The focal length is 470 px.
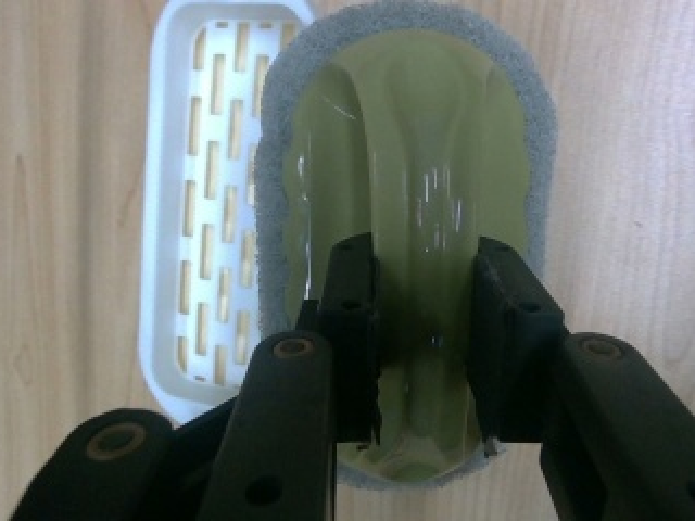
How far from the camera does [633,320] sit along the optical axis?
0.15m

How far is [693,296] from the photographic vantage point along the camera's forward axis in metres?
0.15

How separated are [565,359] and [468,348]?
2.7cm

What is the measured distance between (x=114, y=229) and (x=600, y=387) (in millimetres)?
207

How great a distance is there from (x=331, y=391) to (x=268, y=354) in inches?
0.51

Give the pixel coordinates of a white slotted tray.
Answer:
(192,205)

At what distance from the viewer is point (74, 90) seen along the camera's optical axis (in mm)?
209

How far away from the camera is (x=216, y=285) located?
7.37 inches

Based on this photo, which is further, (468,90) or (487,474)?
(487,474)

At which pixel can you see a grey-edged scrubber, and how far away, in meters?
(409, 153), 0.092 meters

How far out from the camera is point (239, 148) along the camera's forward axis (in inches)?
7.01

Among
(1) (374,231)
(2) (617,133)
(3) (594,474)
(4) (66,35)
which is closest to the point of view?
(3) (594,474)

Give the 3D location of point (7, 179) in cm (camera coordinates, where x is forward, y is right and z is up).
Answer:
(22.6, -15.8, 3.8)

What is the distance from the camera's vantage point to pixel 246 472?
5.2cm

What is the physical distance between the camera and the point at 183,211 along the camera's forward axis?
0.614 ft

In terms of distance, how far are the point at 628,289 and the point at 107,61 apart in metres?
0.22

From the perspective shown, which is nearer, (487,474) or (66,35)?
(487,474)

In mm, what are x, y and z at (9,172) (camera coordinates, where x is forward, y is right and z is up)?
(225, -156, 41)

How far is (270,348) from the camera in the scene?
74 millimetres
